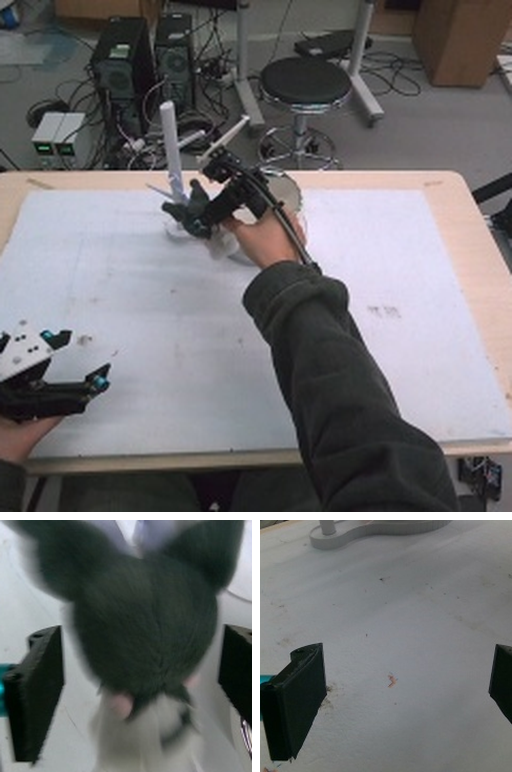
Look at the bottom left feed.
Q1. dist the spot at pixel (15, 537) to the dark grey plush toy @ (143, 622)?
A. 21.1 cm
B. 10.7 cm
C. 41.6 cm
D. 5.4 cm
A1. A

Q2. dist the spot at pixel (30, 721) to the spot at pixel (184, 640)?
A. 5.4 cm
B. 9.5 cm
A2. A

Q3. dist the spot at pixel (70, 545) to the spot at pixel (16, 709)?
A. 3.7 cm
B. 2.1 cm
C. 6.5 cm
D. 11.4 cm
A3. C

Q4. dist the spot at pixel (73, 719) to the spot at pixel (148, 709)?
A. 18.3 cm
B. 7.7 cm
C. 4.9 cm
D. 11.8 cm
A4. D

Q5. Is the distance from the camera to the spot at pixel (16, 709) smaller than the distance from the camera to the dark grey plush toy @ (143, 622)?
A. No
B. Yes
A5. B

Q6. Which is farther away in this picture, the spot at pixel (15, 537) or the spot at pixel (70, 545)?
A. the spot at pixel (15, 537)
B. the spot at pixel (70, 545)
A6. A

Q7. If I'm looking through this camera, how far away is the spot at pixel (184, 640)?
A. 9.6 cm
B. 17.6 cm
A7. A

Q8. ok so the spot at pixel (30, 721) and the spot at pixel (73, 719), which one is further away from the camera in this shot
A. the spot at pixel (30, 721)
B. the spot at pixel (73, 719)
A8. B

